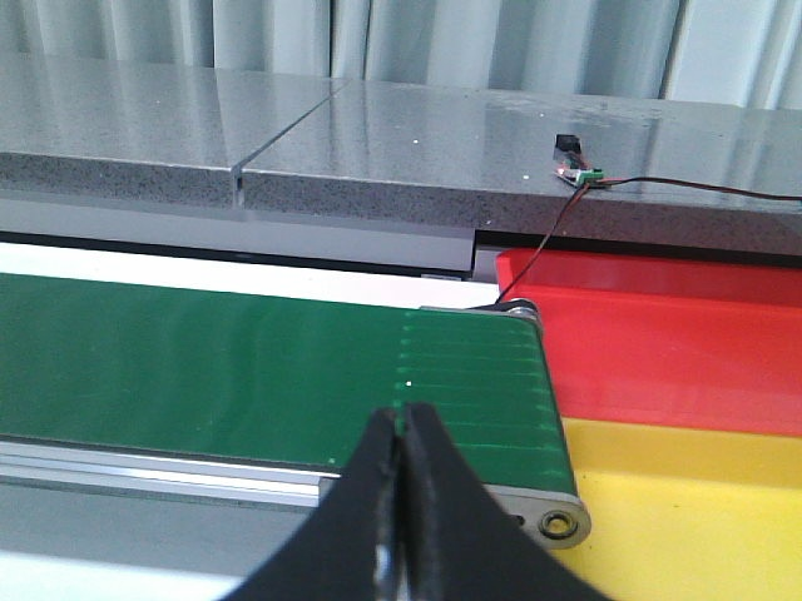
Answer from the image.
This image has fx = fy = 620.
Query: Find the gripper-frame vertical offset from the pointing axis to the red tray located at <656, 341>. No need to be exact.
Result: Go 6 inches down.
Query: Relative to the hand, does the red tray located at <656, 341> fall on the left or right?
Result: The answer is right.
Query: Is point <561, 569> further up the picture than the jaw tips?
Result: No.
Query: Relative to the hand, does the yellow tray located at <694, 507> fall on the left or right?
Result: The answer is right.
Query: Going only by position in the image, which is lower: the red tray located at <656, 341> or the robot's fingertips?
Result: The robot's fingertips are lower in the image.
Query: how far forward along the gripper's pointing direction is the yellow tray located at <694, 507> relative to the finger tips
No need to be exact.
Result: 7 inches forward.
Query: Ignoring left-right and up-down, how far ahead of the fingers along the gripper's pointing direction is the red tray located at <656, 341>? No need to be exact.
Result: Around 14 inches to go.
